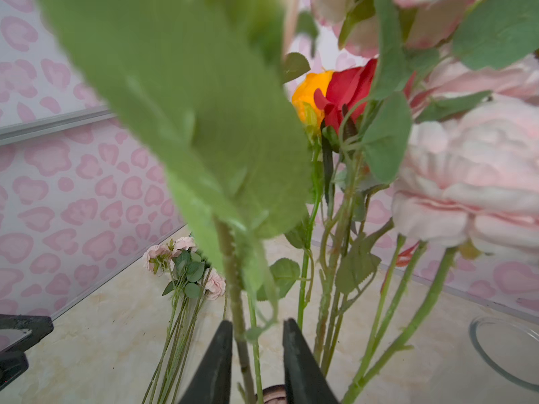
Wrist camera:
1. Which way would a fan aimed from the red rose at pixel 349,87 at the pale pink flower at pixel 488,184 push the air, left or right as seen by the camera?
Right.
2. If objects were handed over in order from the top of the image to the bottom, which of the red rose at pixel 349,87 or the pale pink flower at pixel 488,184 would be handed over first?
The red rose.
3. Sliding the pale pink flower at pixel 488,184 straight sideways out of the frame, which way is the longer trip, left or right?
Left.
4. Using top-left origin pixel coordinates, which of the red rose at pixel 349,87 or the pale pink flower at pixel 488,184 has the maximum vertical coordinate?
The pale pink flower.
